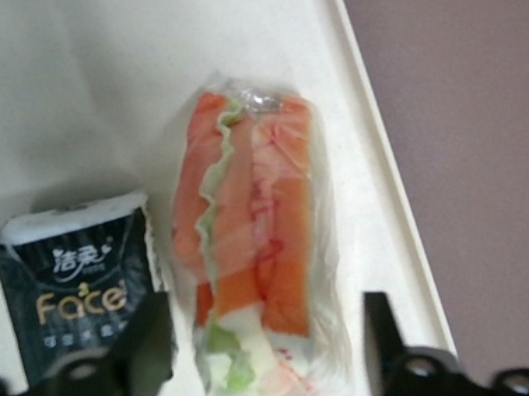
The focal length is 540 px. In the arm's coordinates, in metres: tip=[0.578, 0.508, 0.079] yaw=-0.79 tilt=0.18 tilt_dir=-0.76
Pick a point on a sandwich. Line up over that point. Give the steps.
Sandwich: at (249, 239)
Going straight down, the gripper lands at: (262, 282)
Error right in the picture ≈ -0.004 m
Error up in the picture ≈ 0.013 m
Picture right, in the arm's axes = (cos(yaw), sin(yaw)) = (cos(-0.79), sin(-0.79)) = (0.704, -0.710)
Picture up, in the arm's axes = (-sin(yaw), cos(yaw)) = (0.710, 0.704)
Move = error right · picture right + error up · picture up = -0.004 · (0.704, -0.710) + 0.013 · (0.710, 0.704) = (0.006, 0.012) m
New position = tip + move = (0.578, 0.508) + (0.006, 0.012) = (0.584, 0.520) m
Distance to move = √(0.006² + 0.012²) = 0.013 m
Lined up before moving (within 0.02 m)? 0.013 < 0.02, so yes
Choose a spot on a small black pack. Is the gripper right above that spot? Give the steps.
Small black pack: at (81, 280)
Going straight down, the gripper lands at: (262, 282)
Error right in the picture ≈ -0.066 m
Error up in the picture ≈ -0.008 m
Picture right, in the arm's axes = (cos(yaw), sin(yaw)) = (cos(-0.79), sin(-0.79)) = (0.704, -0.710)
Picture up, in the arm's axes = (-sin(yaw), cos(yaw)) = (0.710, 0.704)
Move = error right · picture right + error up · picture up = -0.066 · (0.704, -0.710) + (-0.008) · (0.710, 0.704) = (-0.052, 0.041) m
New position = tip + move = (0.578, 0.508) + (-0.052, 0.041) = (0.526, 0.549) m
Distance to move = √((-0.052)² + 0.041²) = 0.066 m
Lined up (within 0.02 m)? 0.066 ≥ 0.02, so no
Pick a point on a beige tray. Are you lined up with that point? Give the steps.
Beige tray: at (60, 0)
Going straight down, the gripper lands at: (262, 282)
Error right in the picture ≈ -0.072 m
Error up in the picture ≈ 0.098 m
Picture right, in the arm's axes = (cos(yaw), sin(yaw)) = (cos(-0.79), sin(-0.79)) = (0.704, -0.710)
Picture up, in the arm's axes = (-sin(yaw), cos(yaw)) = (0.710, 0.704)
Move = error right · picture right + error up · picture up = -0.072 · (0.704, -0.710) + 0.098 · (0.710, 0.704) = (0.019, 0.120) m
New position = tip + move = (0.578, 0.508) + (0.019, 0.120) = (0.597, 0.628) m
Distance to move = √(0.019² + 0.120²) = 0.121 m
Lined up (within 0.02 m)? 0.121 ≥ 0.02, so no
